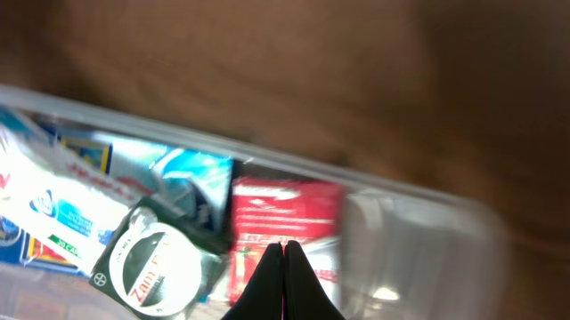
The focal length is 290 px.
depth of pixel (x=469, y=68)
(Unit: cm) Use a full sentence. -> The z-distance from the camera to pixel (x=469, y=68) is 22.2cm.
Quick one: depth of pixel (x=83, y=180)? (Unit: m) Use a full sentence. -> The z-distance from the camera to pixel (x=83, y=180) is 0.174m.
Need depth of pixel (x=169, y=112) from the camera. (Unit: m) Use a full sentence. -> Pixel (x=169, y=112) is at a depth of 0.229m.
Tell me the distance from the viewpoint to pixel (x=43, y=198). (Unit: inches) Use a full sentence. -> In this image, the depth of pixel (x=43, y=198) is roughly 6.6in.
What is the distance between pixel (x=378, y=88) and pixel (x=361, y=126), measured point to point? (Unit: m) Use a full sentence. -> Measured point to point, pixel (x=378, y=88) and pixel (x=361, y=126) are 0.033m apart.
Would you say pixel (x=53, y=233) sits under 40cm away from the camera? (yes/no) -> yes
